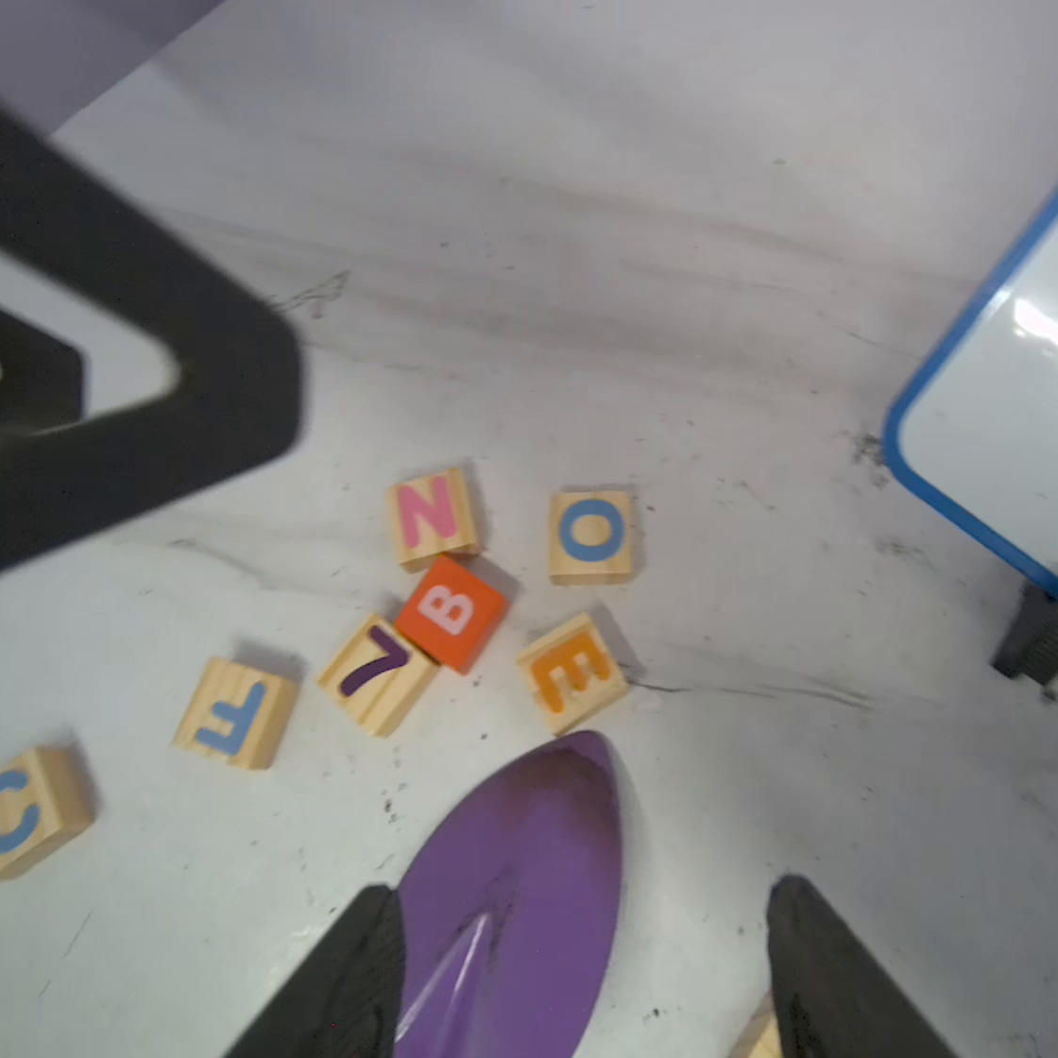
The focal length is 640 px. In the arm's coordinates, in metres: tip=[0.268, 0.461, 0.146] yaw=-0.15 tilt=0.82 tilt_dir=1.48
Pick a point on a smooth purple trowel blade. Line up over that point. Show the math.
Smooth purple trowel blade: pixel (524, 835)
Going straight down, the gripper lands at: (600, 865)
Gap right in the picture ≈ -0.024 m
Gap up in the picture ≈ 0.007 m
Picture right, in the arm's axes = (cos(yaw), sin(yaw)) = (cos(-0.15), sin(-0.15)) = (0.989, -0.149)
Picture up, in the arm's axes = (-sin(yaw), cos(yaw)) = (0.149, 0.989)
Move = gap right × picture right + gap up × picture up = -0.024 × (0.989, -0.149) + 0.007 × (0.149, 0.989) = (-0.023, 0.010) m
Target = tip + move = (0.268, 0.461) + (-0.023, 0.010) = (0.245, 0.471) m
Distance to move = √((-0.023)² + 0.010²) = 0.025 m
Lined up to begin with (within 0.02 m)? 0.025 ≥ 0.02, so no
